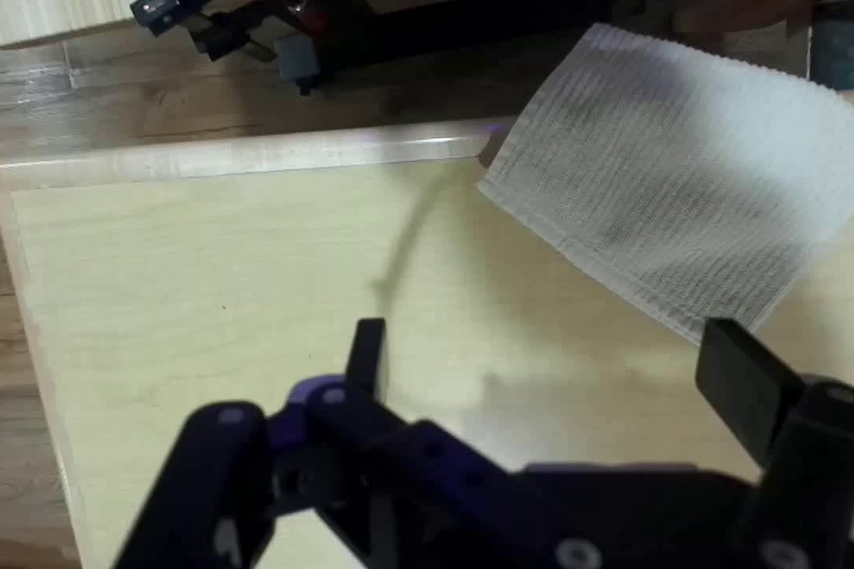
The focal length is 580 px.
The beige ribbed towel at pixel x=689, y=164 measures 21 cm across.
